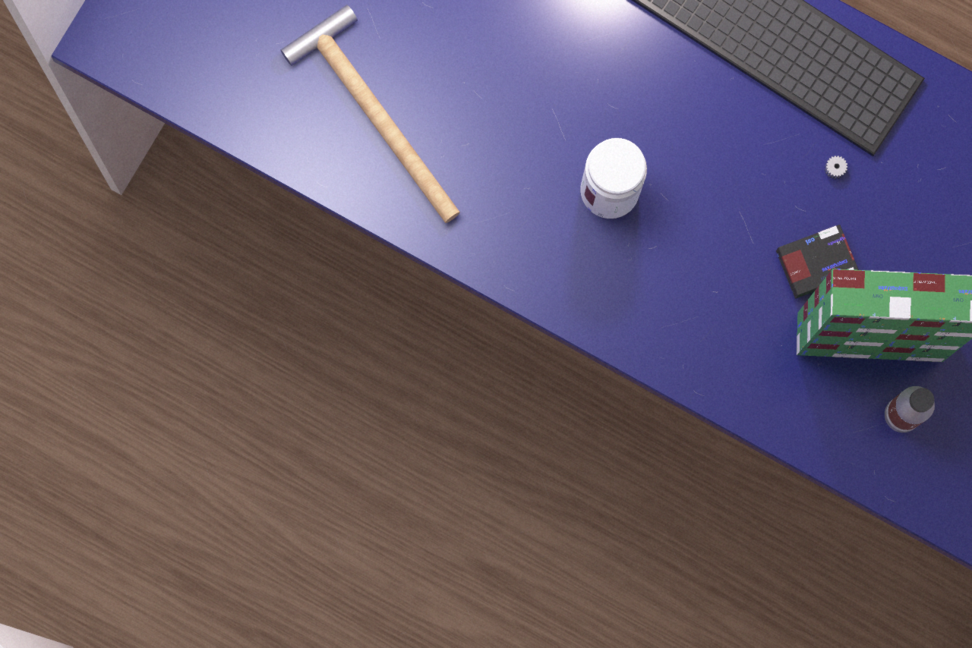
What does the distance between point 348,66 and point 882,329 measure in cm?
81.2

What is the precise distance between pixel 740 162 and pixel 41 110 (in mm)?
1384

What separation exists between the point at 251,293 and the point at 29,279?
0.37 meters

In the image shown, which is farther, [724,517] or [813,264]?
[724,517]

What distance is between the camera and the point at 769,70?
11.270 feet

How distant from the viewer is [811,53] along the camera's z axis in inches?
135.44

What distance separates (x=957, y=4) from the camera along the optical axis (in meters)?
4.32

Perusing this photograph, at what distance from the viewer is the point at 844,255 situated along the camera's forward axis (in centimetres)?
338.3

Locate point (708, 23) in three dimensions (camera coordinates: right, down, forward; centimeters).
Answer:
(30.4, -41.1, 344.8)

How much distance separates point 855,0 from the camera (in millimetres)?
4321

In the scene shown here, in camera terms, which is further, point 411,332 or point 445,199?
point 411,332

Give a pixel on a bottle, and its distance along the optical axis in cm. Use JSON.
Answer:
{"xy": [910, 409], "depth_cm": 325.2}

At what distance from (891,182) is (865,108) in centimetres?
10.7

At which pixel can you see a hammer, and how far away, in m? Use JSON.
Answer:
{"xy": [369, 103], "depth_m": 3.408}

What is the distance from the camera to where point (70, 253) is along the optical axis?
422.1 cm

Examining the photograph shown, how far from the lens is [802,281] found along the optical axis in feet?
11.07

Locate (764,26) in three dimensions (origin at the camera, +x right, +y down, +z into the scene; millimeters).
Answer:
(381, -407, 3447)

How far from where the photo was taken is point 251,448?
4169 mm
